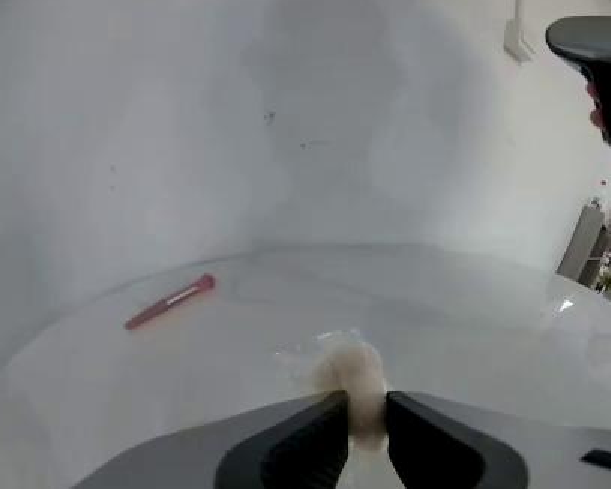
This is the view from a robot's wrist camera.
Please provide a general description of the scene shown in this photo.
The black-tipped jaws of a gripper extend over a glossy white surface with a curved edge, beside a pale wall. A slender red object lies on the left, and a blurry, cream-coloured item with clear, plastic-like material sits at the gripper's tips. Part of a dark device, apparently held by a hand, is visible at the upper right.
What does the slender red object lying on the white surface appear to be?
A marker pen
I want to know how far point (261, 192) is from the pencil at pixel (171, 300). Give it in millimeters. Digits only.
213
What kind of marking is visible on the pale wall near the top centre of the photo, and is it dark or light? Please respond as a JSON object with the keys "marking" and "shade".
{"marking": "small spots", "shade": "dark"}
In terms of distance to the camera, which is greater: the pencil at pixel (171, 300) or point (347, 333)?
pencil at pixel (171, 300)
